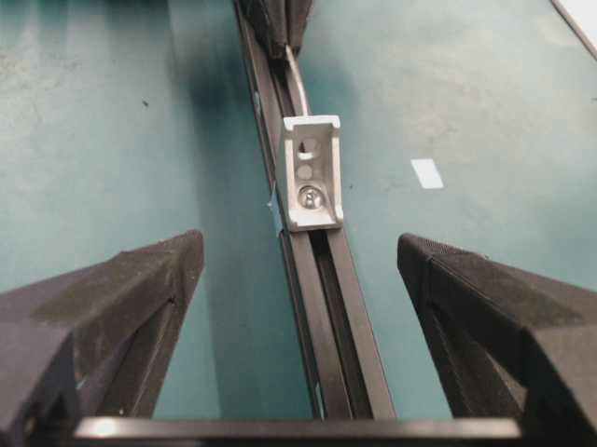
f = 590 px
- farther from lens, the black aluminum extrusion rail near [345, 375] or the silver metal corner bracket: silver metal corner bracket
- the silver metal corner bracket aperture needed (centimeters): 2
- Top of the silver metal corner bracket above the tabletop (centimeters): 6
